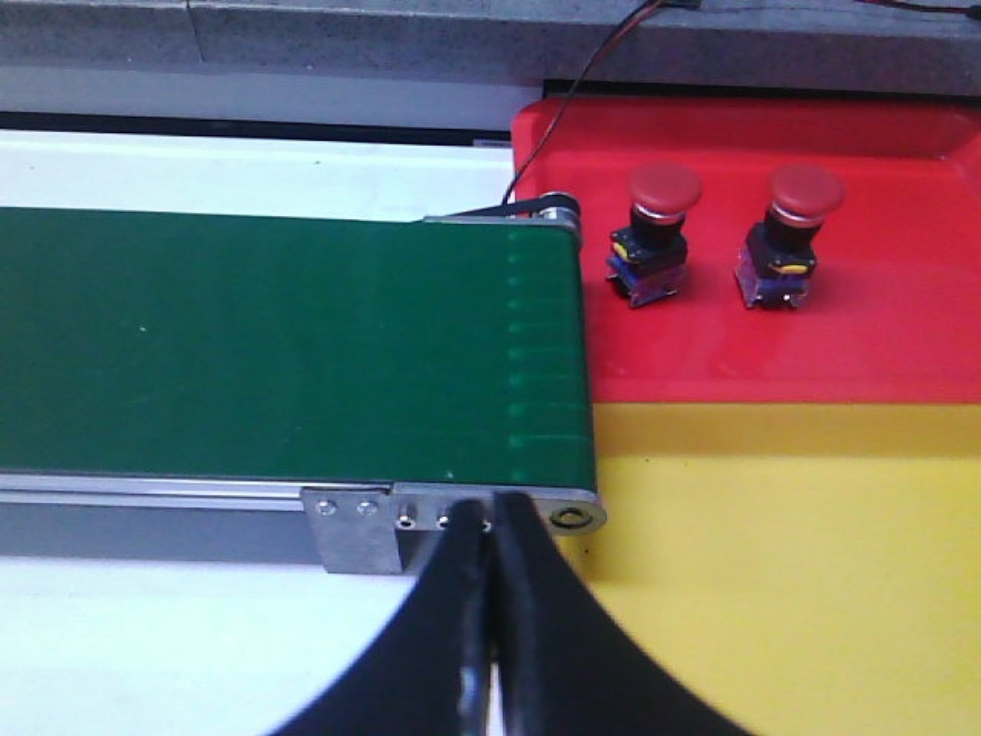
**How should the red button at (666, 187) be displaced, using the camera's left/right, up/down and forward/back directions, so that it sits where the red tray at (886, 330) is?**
13 cm to the right; 7 cm down; 4 cm forward

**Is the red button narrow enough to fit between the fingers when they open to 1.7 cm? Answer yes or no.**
no

